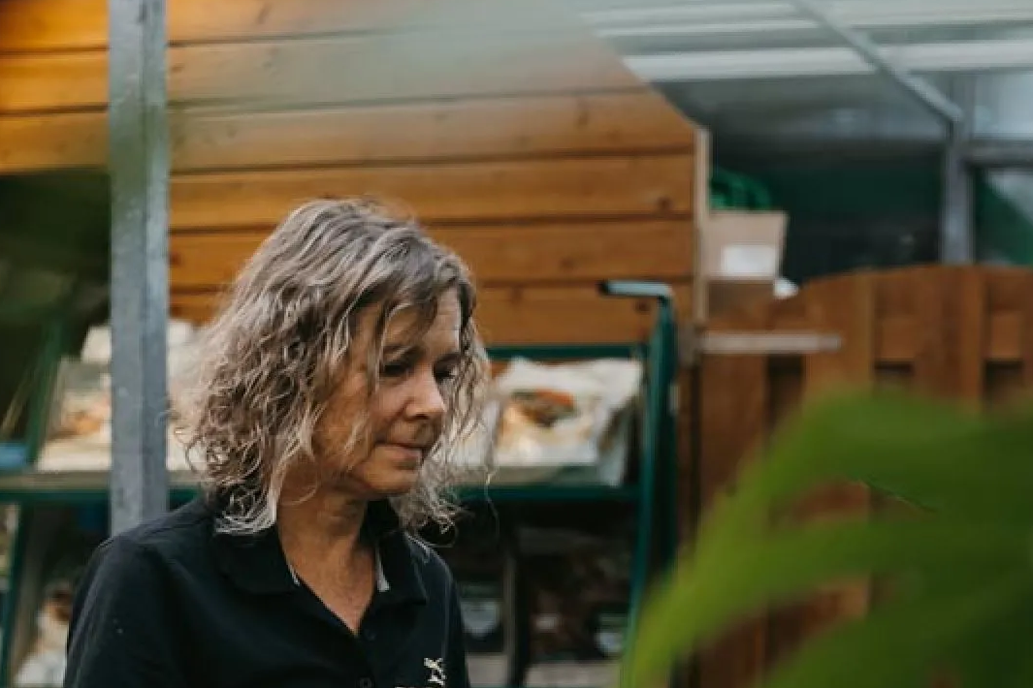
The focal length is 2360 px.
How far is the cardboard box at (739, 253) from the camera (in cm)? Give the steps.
Edges: (702, 246), (785, 246)
Physical size: about 19.4 cm
Apparent size = 785 - 702 = 83 px
Depth = focal length * physical size / apparent size = 2360 * 19.4 / 83 = 551.6 cm
